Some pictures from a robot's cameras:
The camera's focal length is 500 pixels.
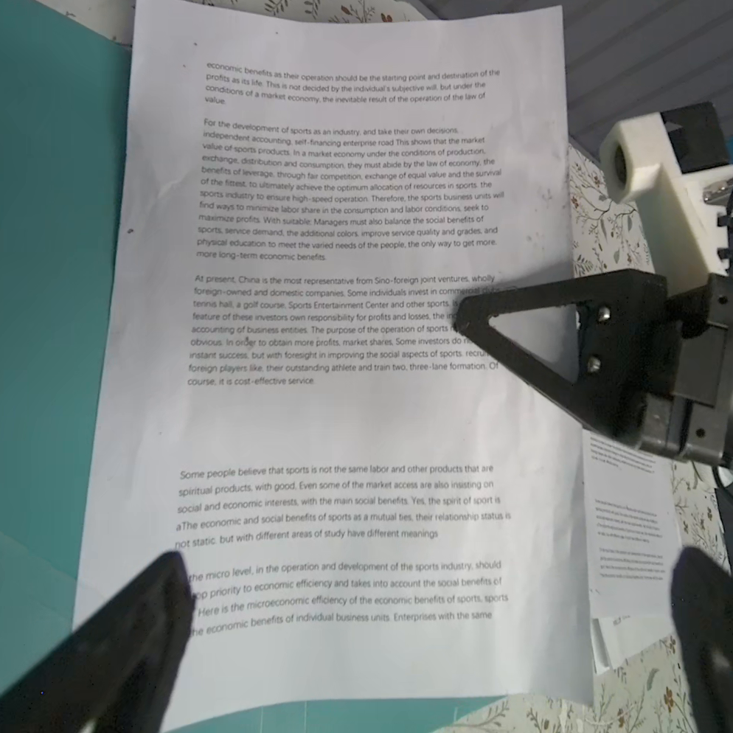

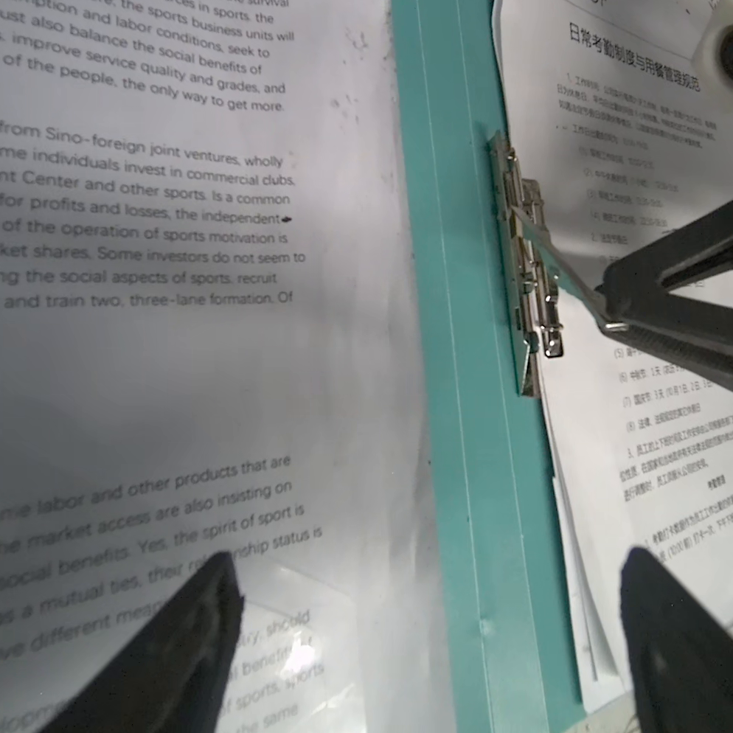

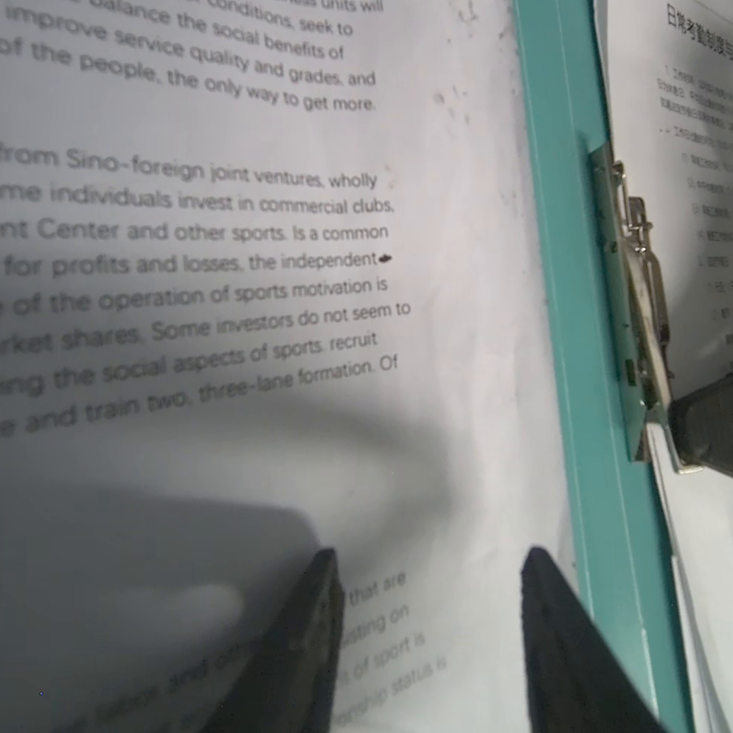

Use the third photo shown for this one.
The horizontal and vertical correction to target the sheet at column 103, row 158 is 5.6 cm left and 6.8 cm up.
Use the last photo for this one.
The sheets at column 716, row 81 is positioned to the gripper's right.
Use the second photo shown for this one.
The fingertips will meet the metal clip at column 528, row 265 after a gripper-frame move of 4.2 cm right, 0.9 cm up and 11.8 cm forward.
